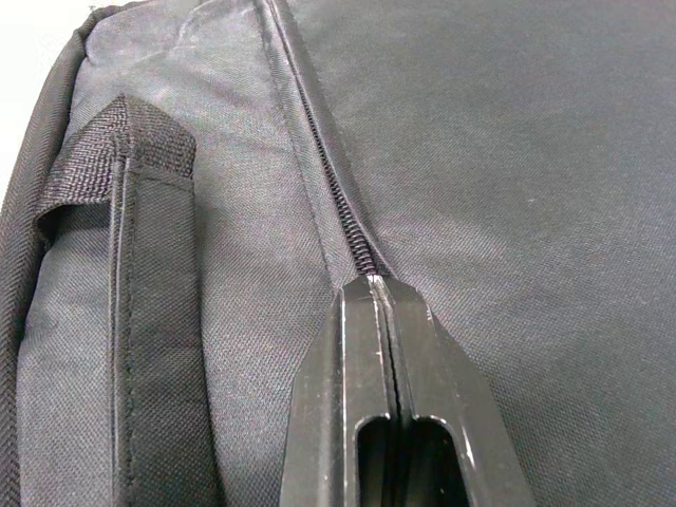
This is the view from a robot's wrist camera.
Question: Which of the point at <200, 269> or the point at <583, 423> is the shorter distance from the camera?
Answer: The point at <583, 423>, it seems.

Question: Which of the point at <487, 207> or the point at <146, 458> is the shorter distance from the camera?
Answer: The point at <146, 458>, it seems.

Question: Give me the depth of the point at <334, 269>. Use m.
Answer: Estimated at 0.107 metres.

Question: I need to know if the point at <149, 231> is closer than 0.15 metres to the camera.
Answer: yep

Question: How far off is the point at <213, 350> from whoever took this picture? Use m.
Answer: The point at <213, 350> sits about 0.100 metres away.

